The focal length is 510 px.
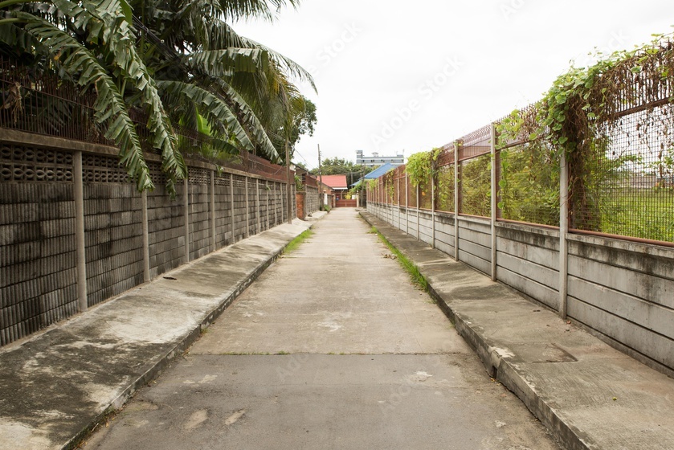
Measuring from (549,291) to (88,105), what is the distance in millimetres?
6194

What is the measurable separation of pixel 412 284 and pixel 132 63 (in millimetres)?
6351

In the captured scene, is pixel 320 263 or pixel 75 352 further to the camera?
pixel 320 263

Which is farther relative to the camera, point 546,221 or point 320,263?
point 320,263

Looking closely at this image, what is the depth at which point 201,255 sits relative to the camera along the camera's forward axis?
11536 millimetres

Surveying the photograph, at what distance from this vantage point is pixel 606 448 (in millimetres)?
2987

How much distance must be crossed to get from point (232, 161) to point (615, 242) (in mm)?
10899

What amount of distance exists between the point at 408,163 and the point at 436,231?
3896 mm

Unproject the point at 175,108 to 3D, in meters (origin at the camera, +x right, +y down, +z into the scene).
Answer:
(-3.13, -2.27, 10.13)

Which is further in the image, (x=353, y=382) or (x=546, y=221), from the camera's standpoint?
(x=546, y=221)

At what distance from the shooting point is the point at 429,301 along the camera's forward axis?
8.37m

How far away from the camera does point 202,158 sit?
11.8 metres

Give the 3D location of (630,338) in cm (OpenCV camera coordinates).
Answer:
(269, 104, 456)

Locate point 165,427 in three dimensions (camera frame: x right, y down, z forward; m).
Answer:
(-1.26, 1.49, 3.82)

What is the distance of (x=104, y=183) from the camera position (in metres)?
6.98

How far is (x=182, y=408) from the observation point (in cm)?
416

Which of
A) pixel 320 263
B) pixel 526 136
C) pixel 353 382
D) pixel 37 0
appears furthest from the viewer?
pixel 320 263

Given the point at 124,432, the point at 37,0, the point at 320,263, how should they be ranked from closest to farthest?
the point at 124,432
the point at 37,0
the point at 320,263

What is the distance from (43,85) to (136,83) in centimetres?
108

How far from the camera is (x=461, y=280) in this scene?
910 cm

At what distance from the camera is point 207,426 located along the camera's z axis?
12.5 ft

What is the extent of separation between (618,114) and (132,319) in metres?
5.81

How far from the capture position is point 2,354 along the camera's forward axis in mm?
4644
